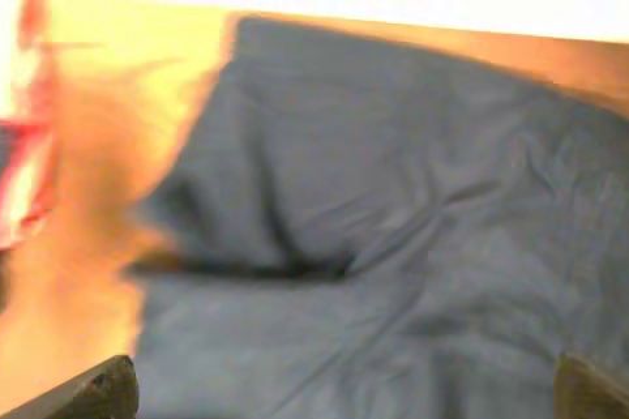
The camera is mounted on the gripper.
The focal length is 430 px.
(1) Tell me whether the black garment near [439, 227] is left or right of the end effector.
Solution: Right.
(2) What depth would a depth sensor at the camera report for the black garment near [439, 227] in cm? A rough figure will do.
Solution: 38 centimetres.
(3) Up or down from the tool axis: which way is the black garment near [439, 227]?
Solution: Down.
